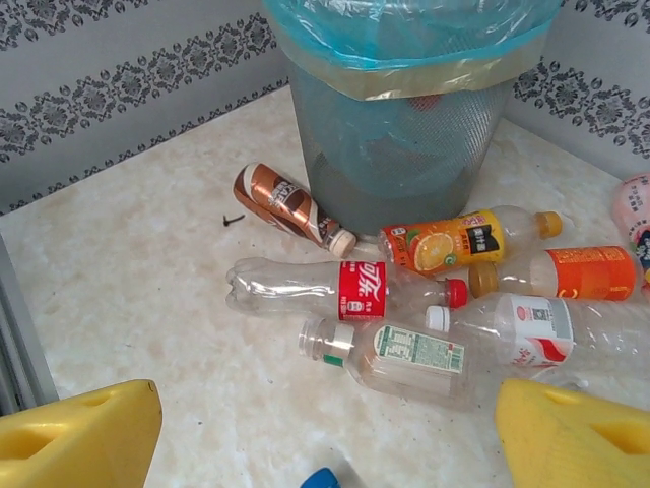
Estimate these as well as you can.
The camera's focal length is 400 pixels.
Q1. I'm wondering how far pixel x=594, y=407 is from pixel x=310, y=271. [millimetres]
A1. 336 millimetres

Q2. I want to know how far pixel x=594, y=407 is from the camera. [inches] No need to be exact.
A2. 3 inches

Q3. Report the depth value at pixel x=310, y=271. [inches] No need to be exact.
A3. 16 inches

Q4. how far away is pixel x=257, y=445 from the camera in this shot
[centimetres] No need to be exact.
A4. 36 centimetres

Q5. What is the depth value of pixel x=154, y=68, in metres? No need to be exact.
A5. 0.63 metres

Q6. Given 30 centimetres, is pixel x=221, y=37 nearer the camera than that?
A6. nope

